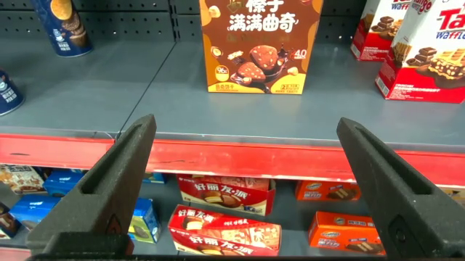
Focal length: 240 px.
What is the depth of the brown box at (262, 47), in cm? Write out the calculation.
Actual size ≈ 13.5 cm
Opposite edges: (204, 47), (312, 47)
Size in pixels = 312 - 204 = 108 px
Depth = focal length * actual size / size in pixels = 240 * 13.5 / 108 = 30.0 cm
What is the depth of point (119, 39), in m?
0.528
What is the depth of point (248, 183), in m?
0.595
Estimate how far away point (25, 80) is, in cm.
39.2
